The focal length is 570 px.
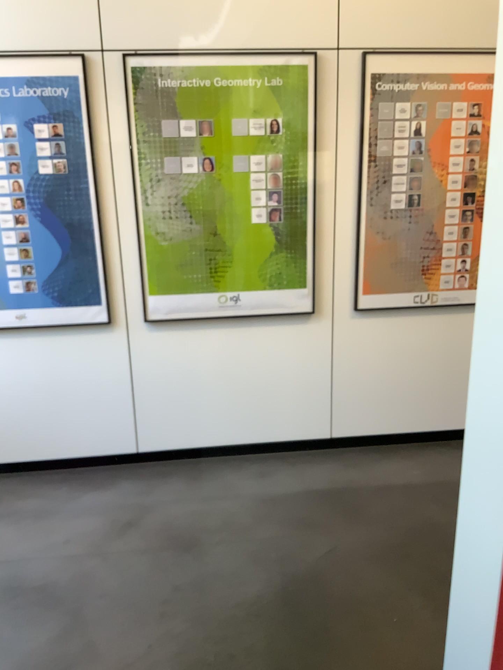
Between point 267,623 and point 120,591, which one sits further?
point 120,591

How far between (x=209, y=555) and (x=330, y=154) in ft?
6.54

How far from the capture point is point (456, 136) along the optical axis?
290 cm

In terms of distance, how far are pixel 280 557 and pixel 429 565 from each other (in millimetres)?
619

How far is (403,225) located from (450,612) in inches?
85.9

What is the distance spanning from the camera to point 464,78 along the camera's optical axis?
282 centimetres

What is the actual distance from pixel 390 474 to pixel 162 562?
52.4 inches

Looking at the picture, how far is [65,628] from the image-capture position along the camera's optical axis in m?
2.02

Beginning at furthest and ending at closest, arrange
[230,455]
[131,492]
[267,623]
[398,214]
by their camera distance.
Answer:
1. [230,455]
2. [398,214]
3. [267,623]
4. [131,492]

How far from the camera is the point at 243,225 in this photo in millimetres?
2898

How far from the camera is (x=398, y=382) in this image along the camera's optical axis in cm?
328

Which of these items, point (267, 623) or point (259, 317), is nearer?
point (267, 623)

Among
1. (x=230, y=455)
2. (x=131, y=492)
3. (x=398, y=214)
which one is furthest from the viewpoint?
(x=230, y=455)

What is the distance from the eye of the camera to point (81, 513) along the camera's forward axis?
87 centimetres

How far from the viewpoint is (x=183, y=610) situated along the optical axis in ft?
7.00

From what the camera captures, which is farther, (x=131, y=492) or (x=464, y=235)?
(x=464, y=235)

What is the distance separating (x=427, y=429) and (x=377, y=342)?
656mm

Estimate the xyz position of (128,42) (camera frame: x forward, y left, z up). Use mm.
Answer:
(2633, 568, 1332)

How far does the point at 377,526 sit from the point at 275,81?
217 centimetres

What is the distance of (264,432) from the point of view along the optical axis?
323 centimetres

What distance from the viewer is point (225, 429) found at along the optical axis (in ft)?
10.3

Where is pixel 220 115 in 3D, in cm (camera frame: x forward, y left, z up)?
(276, 15, 104)

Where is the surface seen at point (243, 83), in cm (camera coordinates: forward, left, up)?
(274, 3, 118)
